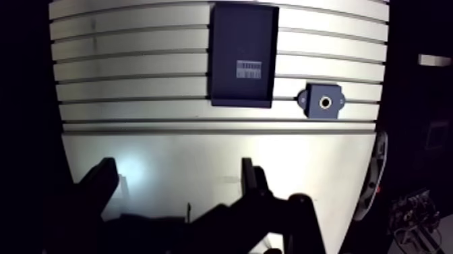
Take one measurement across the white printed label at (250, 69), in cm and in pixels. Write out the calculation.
Physical span ≈ 5.0 cm
Opposite edges: (237, 69), (261, 70)
Span in pixels = √((261 - 237)² + (70 - 69)²) = 24 px
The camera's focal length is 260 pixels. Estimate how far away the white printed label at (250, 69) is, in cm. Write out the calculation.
Distance from the camera = focal length × physical span / span in pixels = 260 × 5.0 / 24 = 54.2 cm
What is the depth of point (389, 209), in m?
1.841
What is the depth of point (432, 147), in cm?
171.7
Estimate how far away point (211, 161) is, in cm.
59.2
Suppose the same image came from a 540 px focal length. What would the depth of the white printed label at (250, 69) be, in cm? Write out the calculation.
Distance from the camera = focal length × physical span / span in pixels = 540 × 5.0 / 24 = 112.5 cm
